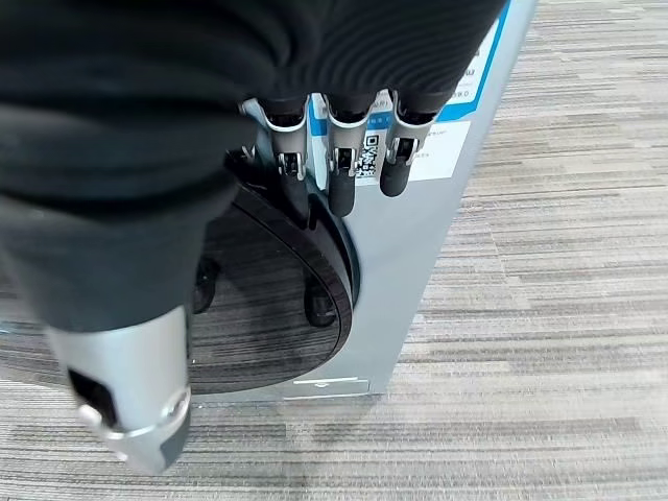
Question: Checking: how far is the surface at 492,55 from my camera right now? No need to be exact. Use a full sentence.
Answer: The camera sees the surface at 492,55 at a depth of 13cm.

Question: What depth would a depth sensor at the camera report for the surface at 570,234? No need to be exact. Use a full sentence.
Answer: From where the picture was taken, the surface at 570,234 is about 64cm away.

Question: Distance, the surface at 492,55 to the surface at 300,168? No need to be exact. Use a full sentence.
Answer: From the surface at 492,55 to the surface at 300,168 it is 9cm.

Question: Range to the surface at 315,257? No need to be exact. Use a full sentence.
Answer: Judging by eye, the surface at 315,257 is 20cm from the camera.

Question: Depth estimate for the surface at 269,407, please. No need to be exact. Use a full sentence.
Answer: The picture puts the surface at 269,407 at a depth of 52cm.

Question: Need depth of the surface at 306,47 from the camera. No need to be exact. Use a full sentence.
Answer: Looking through the camera, the surface at 306,47 is about 6cm away.

